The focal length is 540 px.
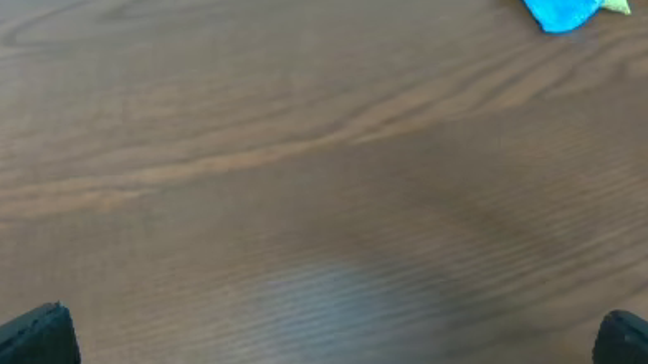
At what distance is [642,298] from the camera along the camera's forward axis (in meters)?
0.298

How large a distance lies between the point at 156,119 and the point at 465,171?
0.245 m

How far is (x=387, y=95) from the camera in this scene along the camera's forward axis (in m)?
0.420

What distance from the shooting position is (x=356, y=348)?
0.300 m

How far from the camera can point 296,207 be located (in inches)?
14.29

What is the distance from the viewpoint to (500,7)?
47.5 centimetres

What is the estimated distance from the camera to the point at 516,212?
34.1 centimetres

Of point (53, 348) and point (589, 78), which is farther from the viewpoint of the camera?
point (589, 78)

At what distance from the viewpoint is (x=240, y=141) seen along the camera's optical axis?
1.336ft

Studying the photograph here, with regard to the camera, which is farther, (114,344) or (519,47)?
(519,47)

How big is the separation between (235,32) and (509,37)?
0.804 ft

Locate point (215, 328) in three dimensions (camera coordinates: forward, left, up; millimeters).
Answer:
(317, 63, -85)

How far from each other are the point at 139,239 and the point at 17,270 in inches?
3.22

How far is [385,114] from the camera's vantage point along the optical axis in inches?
16.00

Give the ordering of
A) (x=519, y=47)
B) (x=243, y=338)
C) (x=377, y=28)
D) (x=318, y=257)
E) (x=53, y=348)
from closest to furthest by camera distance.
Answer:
(x=53, y=348)
(x=243, y=338)
(x=318, y=257)
(x=519, y=47)
(x=377, y=28)

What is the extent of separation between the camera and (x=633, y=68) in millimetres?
408

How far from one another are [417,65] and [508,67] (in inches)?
2.84

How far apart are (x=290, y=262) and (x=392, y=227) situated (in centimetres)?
6.9

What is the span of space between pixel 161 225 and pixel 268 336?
11.3 centimetres

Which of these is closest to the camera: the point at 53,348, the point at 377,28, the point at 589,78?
the point at 53,348

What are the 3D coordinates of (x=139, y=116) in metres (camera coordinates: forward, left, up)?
(0.437, 0.150, 0.054)

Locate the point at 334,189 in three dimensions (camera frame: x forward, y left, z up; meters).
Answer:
(0.369, -0.008, -0.005)

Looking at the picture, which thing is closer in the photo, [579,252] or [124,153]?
[579,252]
